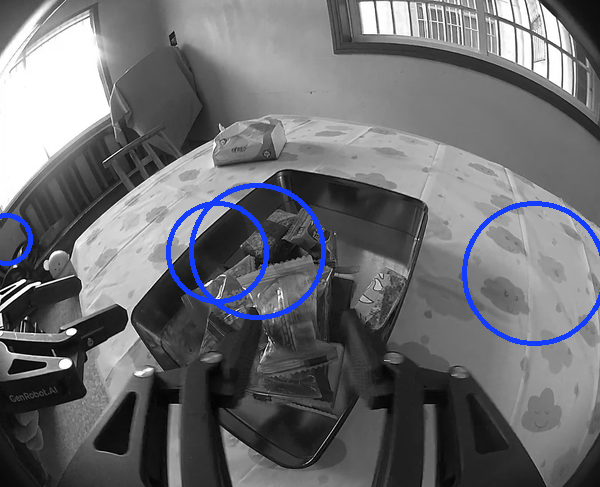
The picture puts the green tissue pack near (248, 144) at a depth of 382 millimeters.
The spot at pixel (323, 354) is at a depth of 111 millimeters.
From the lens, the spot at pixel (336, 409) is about 125 millimeters away.
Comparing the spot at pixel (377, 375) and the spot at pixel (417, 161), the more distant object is the spot at pixel (417, 161).
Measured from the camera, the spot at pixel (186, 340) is 167 millimeters away.
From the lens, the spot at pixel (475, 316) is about 160 millimeters away.
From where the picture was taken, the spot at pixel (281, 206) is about 285 millimeters away.
